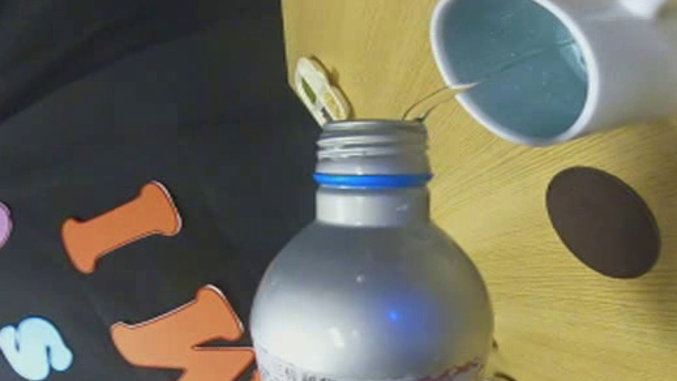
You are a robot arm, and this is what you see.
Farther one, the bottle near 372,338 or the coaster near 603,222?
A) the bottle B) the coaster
B

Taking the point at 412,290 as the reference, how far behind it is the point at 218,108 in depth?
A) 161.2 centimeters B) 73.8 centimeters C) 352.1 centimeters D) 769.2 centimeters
B

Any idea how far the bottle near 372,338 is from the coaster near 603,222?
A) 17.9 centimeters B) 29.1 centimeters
A

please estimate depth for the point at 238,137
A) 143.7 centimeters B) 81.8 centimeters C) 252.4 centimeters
B

